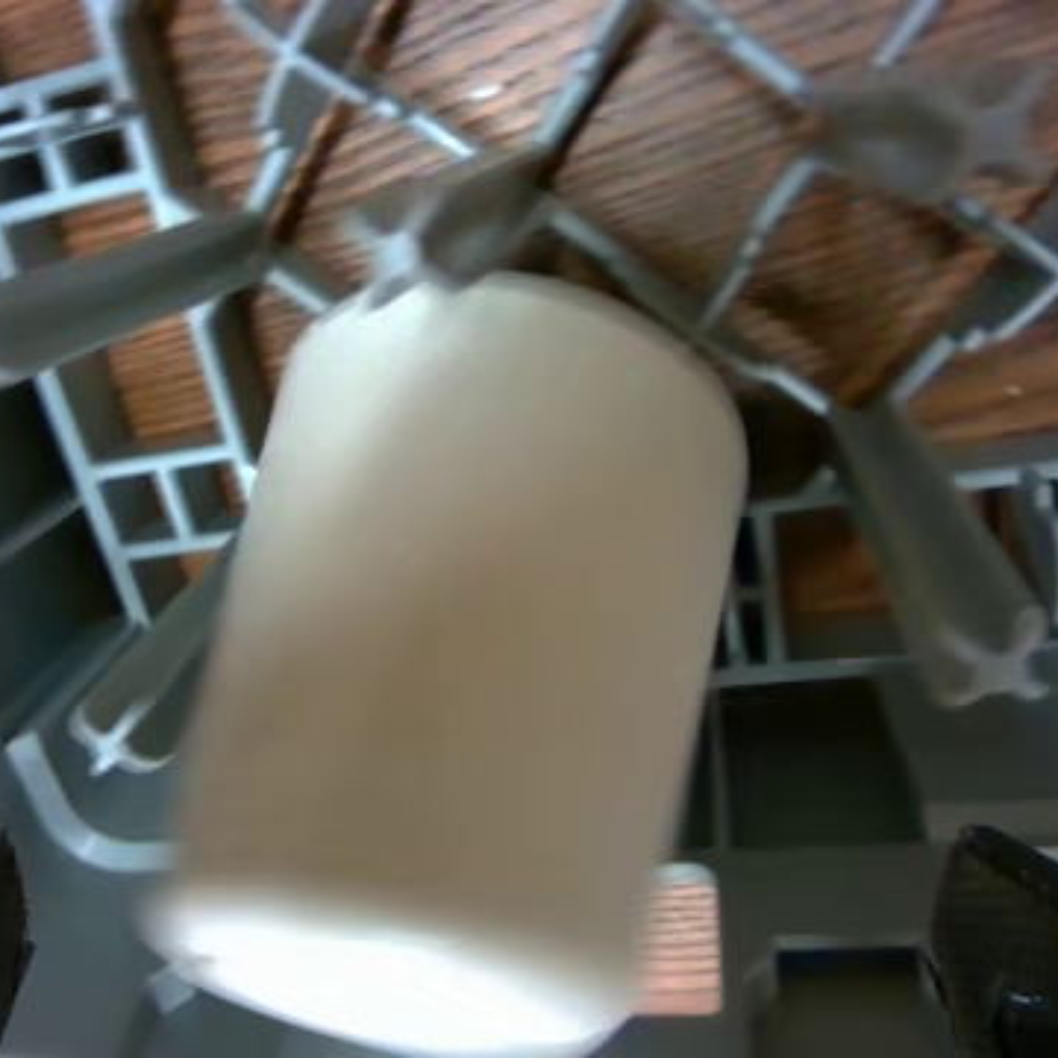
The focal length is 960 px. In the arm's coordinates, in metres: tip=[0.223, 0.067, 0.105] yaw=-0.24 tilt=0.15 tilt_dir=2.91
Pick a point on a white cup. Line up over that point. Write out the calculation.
White cup: at (459, 615)
Going straight down, the gripper lands at: (481, 845)
Offset right in the image: about -0.005 m
Offset up in the image: about 0.016 m
Image right, in the arm's axes = (cos(yaw), sin(yaw)) = (cos(-0.24), sin(-0.24)) = (0.971, -0.238)
Image up, in the arm's axes = (-sin(yaw), cos(yaw)) = (0.238, 0.971)
Move = offset right * image right + offset up * image up = -0.005 * (0.971, -0.238) + 0.016 * (0.238, 0.971) = (-0.001, 0.017) m
Target = tip + move = (0.223, 0.067) + (-0.001, 0.017) = (0.222, 0.084) m
Distance to move = sqrt((-0.001)^2 + 0.017^2) = 0.017 m
Lined up before moving (within 0.02 m)? 0.017 < 0.02, so yes
